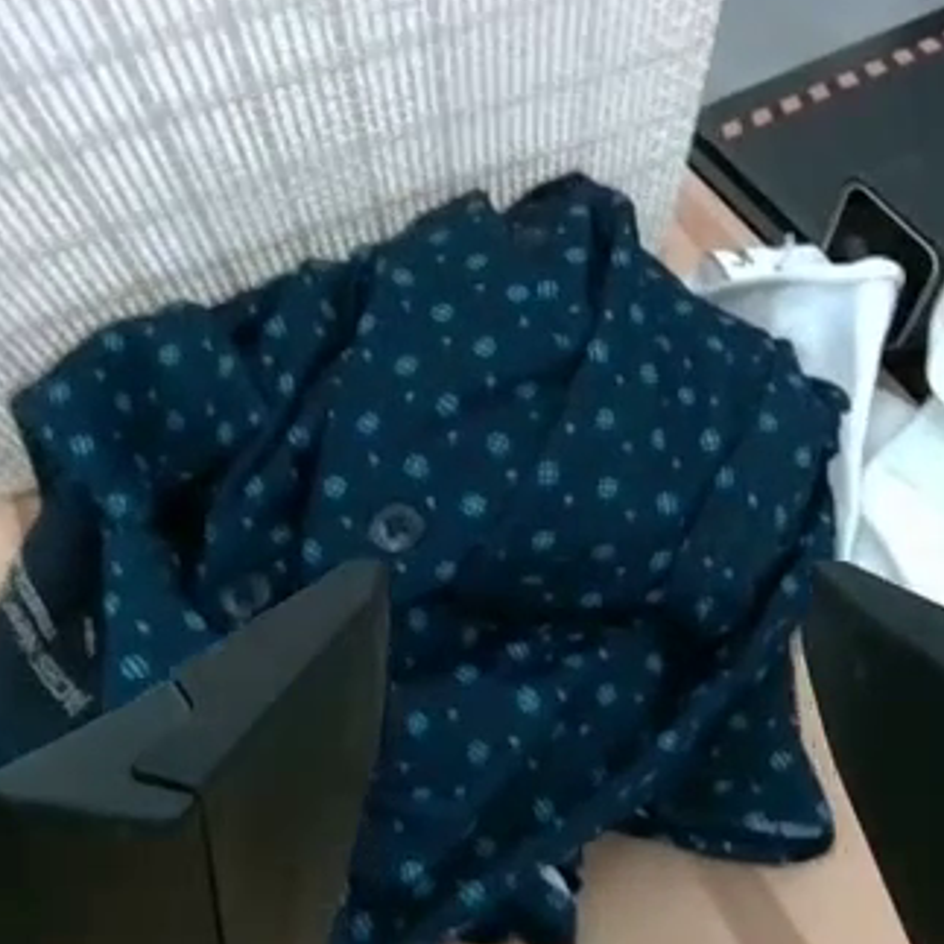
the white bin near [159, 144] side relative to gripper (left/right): Left.
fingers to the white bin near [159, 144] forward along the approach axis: 6 in.
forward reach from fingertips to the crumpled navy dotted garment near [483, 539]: 3 in.
